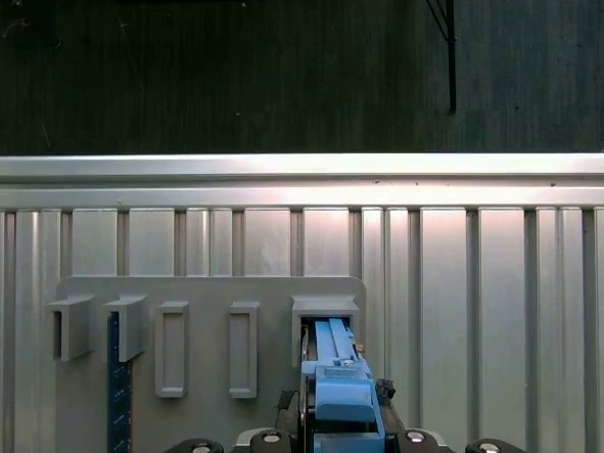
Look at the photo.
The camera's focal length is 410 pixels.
Query: distance camera the fixture @ x=186, y=292
Roughly is fine. Reply in plain English.
Result: The depth is 27 cm.
Query: What's the z-distance of the surface at x=280, y=208 from the camera? Roughly is fine. Reply in plain English.
Result: 28 cm, roughly.
Query: Determine the distance from the fixture @ x=186, y=292 to the blue strip @ x=113, y=394. Roughly is fine. Reply in plain English.
Result: I get 7 cm.
Query: What's the distance to the blue strip @ x=113, y=394 from the camera position? Roughly is fine. Reply in plain English.
Result: Looks like 24 cm.
Query: how far the surface at x=422, y=188 from the slatted table @ x=493, y=292
Roughly is fine. Reply in plain English.
Result: That's roughly 9 cm.
Query: distance from camera to the slatted table @ x=493, y=292? Roughly is fine. Reply in plain English.
Result: 27 cm from the camera.
Query: From the viewpoint of this shot, is the surface at x=436, y=424 under 33 cm away? Answer yes or no.
Result: yes
